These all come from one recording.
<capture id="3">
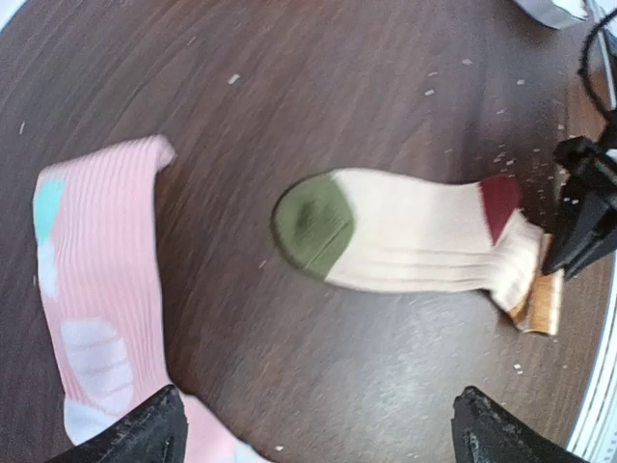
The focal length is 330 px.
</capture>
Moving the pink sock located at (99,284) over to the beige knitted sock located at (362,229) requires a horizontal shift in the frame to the right.
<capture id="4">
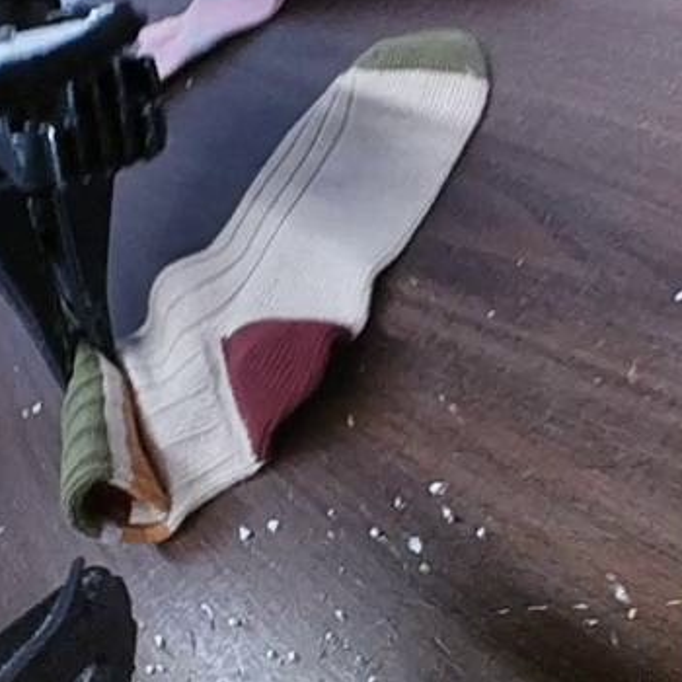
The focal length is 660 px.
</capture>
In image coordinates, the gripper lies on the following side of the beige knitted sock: right.
